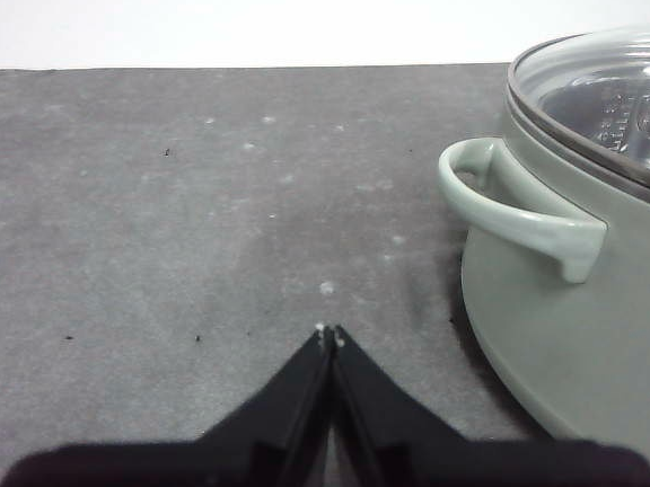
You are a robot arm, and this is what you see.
Between the spot at (626, 202) and the spot at (365, 105), the more distant from the lens is the spot at (365, 105).
The spot at (621, 189) has a depth from the camera of 0.159 m.
The z-distance from the camera to the spot at (233, 83) is 0.668 m.
The camera's distance to the spot at (630, 415) comes out to 0.176 m.
The estimated depth of the spot at (25, 29) from the camera is 0.695 m.
The vector from the spot at (630, 415) to the spot at (25, 29) has a length of 0.806 m.
The spot at (480, 140) is at a depth of 0.221 m.
